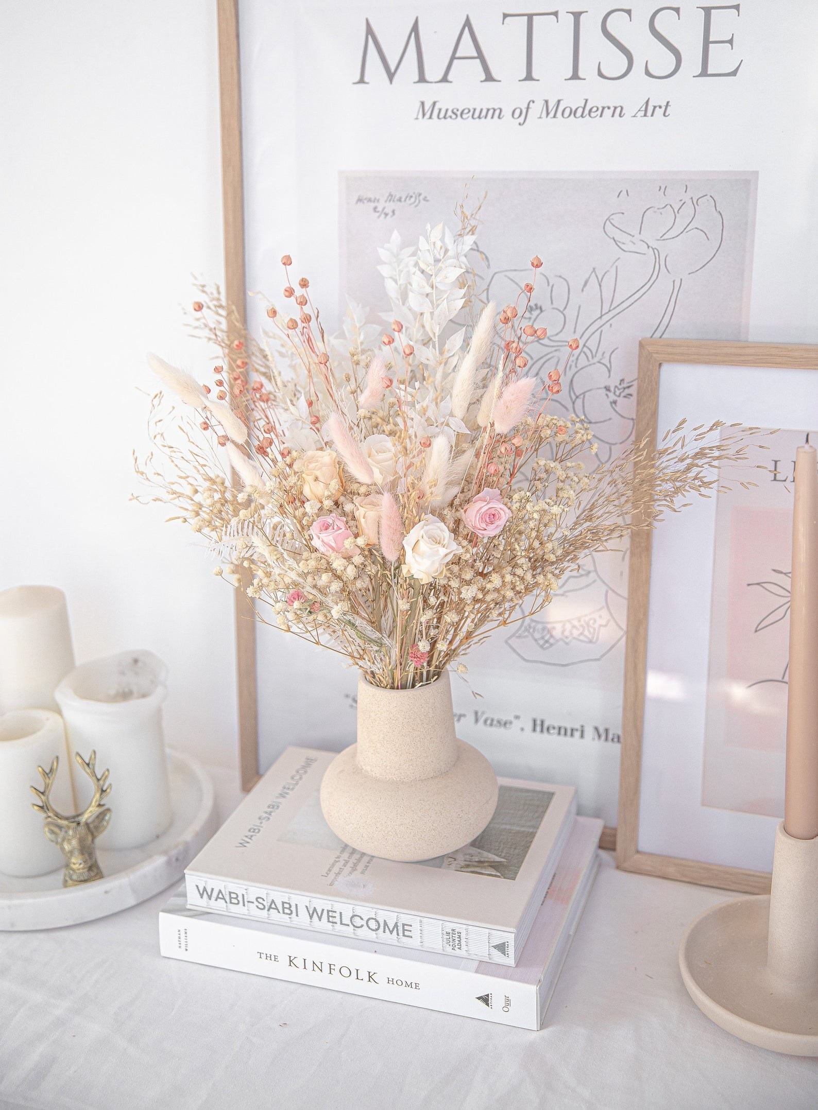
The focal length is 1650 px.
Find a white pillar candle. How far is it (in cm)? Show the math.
Location: (121, 741)
Edge pixels: (108, 658), (137, 847)
Span in pixels = √((137 − 108)² + (847 − 658)²) = 191 px
Physical span ≈ 15.1 cm
Distance from the camera = focal length × physical span ÷ span in pixels = 1650 × 15.1 ÷ 191 = 130.4 cm
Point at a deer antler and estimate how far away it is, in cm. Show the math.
Location: (97, 785)
Edge pixels: (92, 751), (94, 812)
Span in pixels = √((94 − 92)² + (812 − 751)²) = 61 px
Physical span ≈ 4.6 cm
Distance from the camera = focal length × physical span ÷ span in pixels = 1650 × 4.6 ÷ 61 = 124.4 cm
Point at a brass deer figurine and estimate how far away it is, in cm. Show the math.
Location: (77, 825)
Edge pixels: (74, 752), (80, 884)
Span in pixels = √((80 − 74)² + (884 − 752)²) = 132 px
Physical span ≈ 10.0 cm
Distance from the camera = focal length × physical span ÷ span in pixels = 1650 × 10.0 ÷ 132 = 125.0 cm
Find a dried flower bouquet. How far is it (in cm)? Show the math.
Location: (404, 465)
Edge pixels: (155, 438), (706, 492)
Span in pixels = √((706 − 155)² + (492 − 438)²) = 554 px
Physical span ≈ 38.8 cm
Distance from the camera = focal length × physical span ÷ span in pixels = 1650 × 38.8 ÷ 554 = 115.6 cm
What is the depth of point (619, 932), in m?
1.24
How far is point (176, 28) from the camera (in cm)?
129.3
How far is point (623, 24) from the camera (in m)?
1.17
